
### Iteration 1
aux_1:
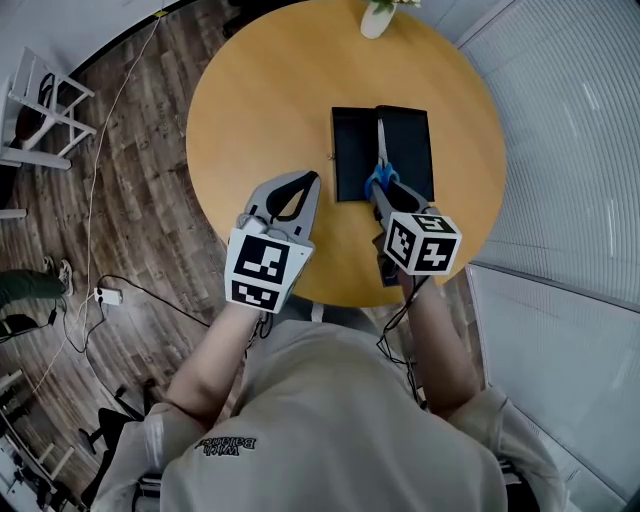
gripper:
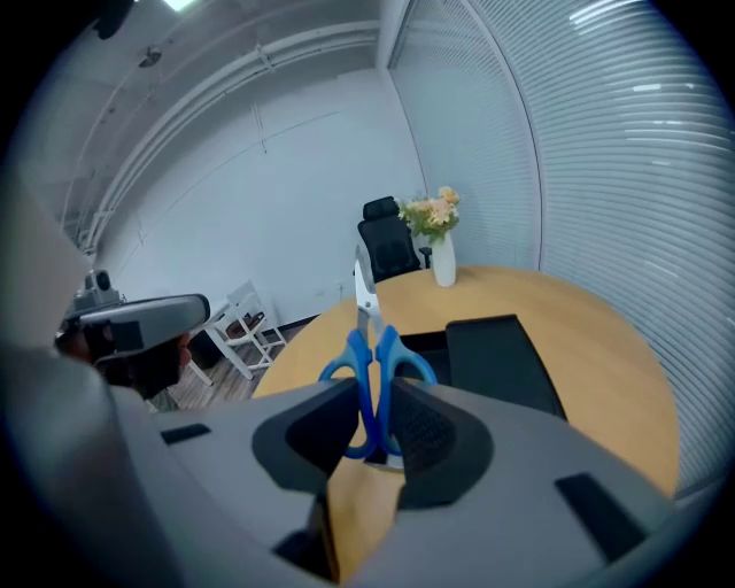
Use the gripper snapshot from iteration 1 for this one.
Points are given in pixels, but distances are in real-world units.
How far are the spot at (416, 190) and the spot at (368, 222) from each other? About 2.0 feet apart.

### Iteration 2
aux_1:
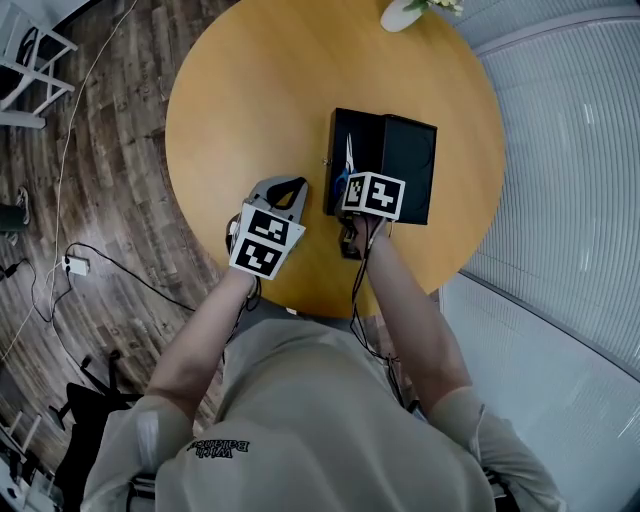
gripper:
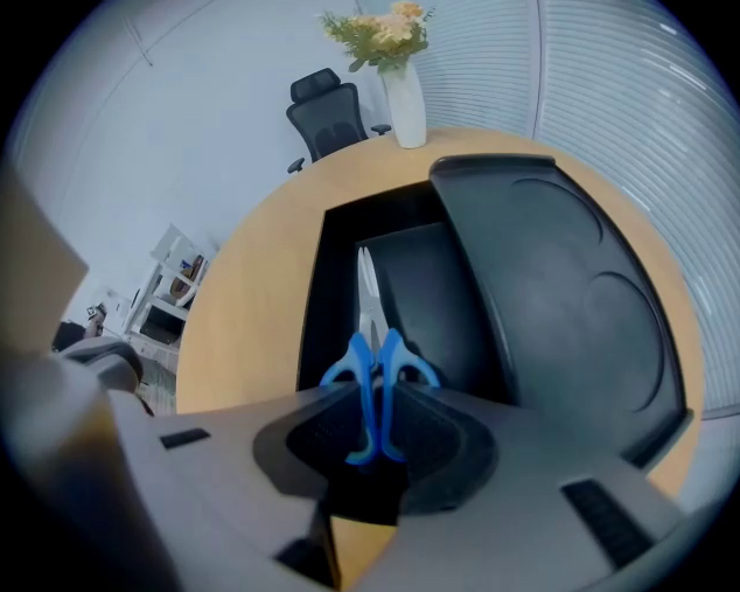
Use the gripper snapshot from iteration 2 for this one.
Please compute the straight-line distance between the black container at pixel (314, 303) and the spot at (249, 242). It's about 1.0 feet.
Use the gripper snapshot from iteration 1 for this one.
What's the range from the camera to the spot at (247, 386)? I'd estimate 4.6 feet.
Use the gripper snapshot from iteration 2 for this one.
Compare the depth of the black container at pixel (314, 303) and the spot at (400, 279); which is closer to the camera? The black container at pixel (314, 303) is in front.
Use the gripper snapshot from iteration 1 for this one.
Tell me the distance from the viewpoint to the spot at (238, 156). Its depth is about 4.2 feet.
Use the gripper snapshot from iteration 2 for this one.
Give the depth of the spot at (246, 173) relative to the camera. 3.8 feet or so.
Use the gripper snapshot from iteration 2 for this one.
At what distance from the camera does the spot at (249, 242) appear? Depth: 1.1 feet.
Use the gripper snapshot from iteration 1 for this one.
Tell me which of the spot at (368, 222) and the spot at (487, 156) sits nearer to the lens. The spot at (487, 156) is closest.
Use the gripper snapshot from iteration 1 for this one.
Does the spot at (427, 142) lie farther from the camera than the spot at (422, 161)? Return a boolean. false
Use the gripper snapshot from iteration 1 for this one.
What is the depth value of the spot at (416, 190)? 5.3 feet, roughly.
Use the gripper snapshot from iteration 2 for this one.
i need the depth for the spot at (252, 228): The camera is 1.2 feet from the spot at (252, 228).
